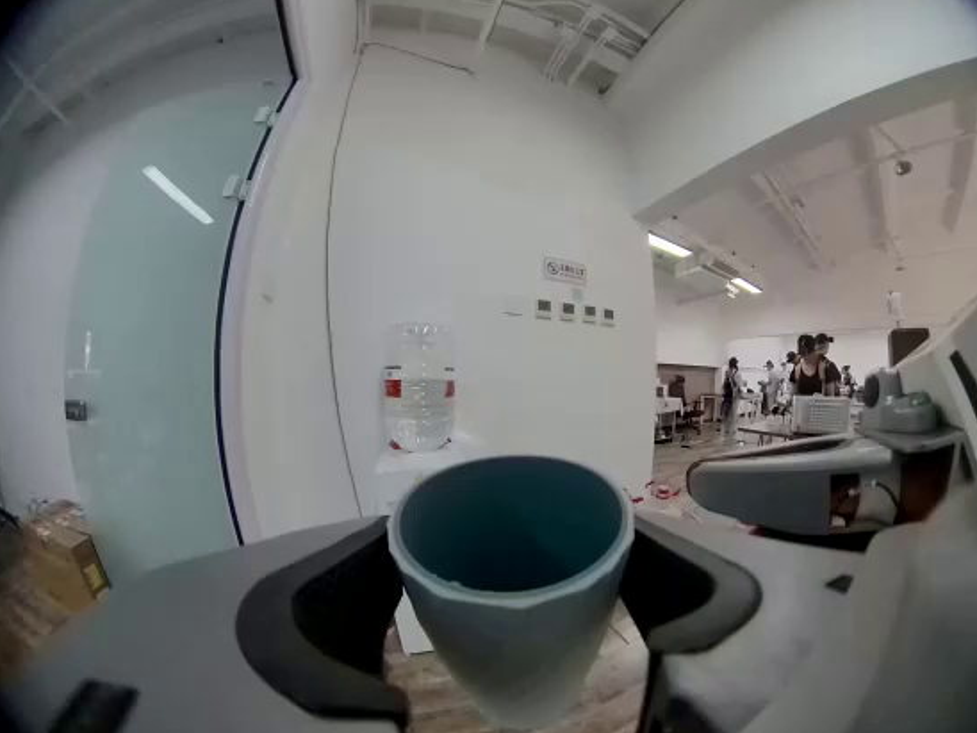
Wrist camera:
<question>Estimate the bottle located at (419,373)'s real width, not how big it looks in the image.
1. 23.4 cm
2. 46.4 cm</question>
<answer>1. 23.4 cm</answer>
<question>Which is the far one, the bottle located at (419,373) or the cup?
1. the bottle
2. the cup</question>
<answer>1. the bottle</answer>
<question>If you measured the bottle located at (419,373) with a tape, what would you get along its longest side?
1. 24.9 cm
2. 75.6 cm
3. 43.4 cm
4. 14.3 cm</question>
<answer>3. 43.4 cm</answer>
